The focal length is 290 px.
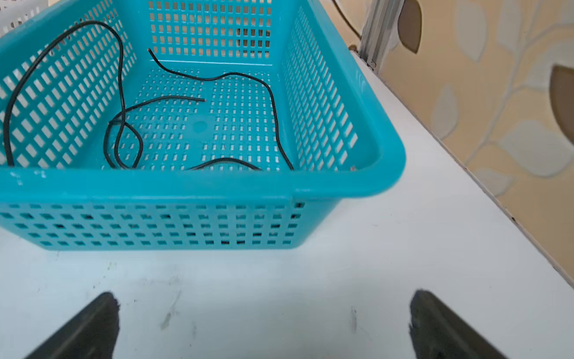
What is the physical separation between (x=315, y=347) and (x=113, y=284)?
0.134 metres

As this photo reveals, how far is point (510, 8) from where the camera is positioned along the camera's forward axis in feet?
1.034

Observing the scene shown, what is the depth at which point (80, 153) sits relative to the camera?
0.806 ft

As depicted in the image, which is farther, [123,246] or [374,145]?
[123,246]

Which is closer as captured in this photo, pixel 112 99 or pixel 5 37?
pixel 5 37

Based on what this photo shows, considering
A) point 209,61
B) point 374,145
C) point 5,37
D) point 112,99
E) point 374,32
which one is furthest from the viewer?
point 374,32

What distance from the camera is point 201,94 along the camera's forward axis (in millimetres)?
349

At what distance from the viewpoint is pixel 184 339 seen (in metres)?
0.182

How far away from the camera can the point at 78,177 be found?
0.117 m

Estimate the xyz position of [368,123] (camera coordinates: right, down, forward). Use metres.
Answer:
(0.045, -0.030, 0.167)

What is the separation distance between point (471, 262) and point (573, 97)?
17.8 centimetres

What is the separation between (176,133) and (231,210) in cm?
17.3

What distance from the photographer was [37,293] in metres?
0.185

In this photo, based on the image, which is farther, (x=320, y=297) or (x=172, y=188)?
(x=320, y=297)

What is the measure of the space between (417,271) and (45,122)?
0.301 meters

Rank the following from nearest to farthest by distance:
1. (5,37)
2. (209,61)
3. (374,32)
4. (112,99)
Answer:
(5,37)
(112,99)
(209,61)
(374,32)

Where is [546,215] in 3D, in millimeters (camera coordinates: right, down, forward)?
(256, 30, 319)

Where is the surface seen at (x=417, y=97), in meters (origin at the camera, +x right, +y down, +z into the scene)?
(0.203, -0.123, 0.465)

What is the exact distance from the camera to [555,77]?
11.36 inches

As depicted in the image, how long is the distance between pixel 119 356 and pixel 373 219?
0.198m

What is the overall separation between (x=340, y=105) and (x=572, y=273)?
28.0 centimetres

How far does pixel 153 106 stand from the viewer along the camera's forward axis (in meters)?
0.321

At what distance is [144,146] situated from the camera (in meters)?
0.279
